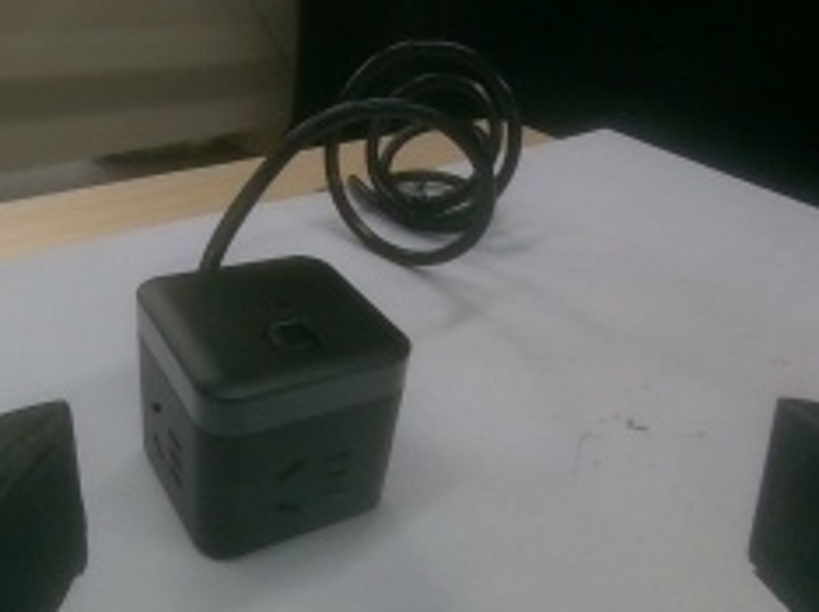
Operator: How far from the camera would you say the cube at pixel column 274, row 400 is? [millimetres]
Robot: about 180 millimetres
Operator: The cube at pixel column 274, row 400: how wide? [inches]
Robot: about 2.8 inches
